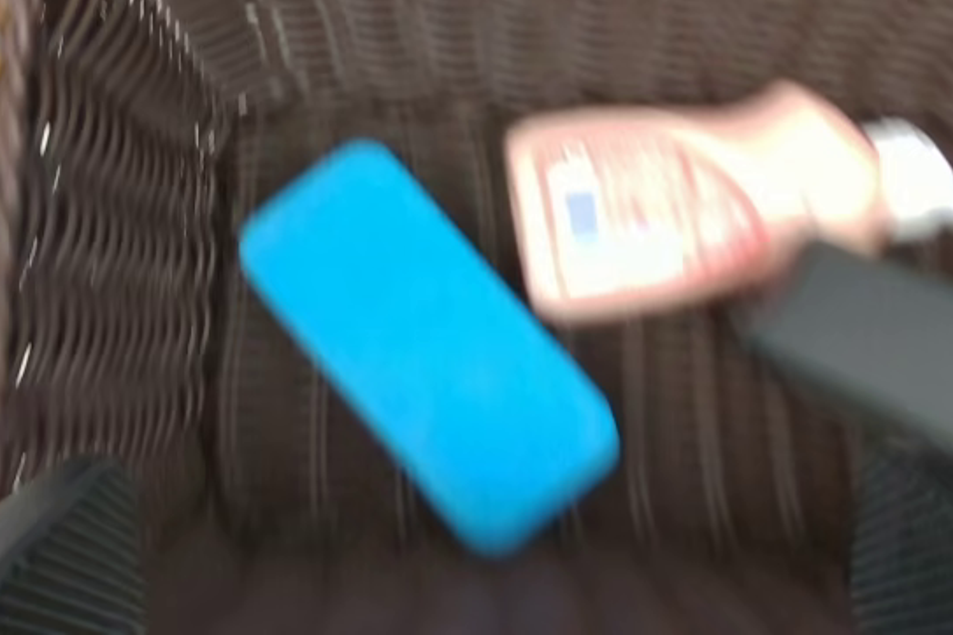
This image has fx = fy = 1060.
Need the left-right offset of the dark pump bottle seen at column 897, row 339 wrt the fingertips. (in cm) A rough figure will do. right: 9
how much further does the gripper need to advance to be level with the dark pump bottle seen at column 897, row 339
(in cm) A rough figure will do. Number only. 10
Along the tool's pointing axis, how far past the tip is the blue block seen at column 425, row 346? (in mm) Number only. 135
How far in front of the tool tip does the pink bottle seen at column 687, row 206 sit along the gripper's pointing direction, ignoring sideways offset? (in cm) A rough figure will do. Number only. 15
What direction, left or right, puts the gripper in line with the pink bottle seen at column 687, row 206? right
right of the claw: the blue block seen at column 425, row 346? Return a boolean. false
